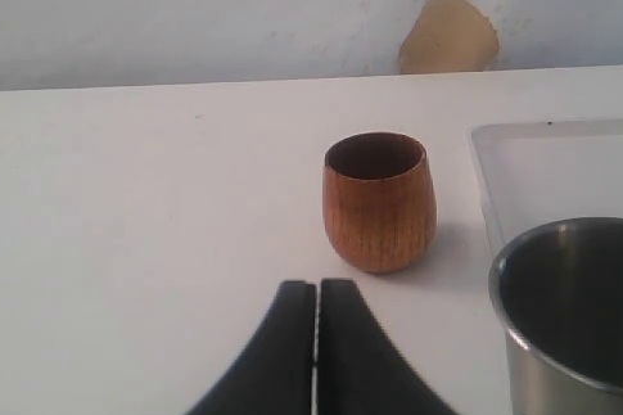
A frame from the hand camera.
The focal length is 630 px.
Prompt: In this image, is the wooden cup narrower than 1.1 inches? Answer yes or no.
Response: No.

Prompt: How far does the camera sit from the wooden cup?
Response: ~14.9 inches.

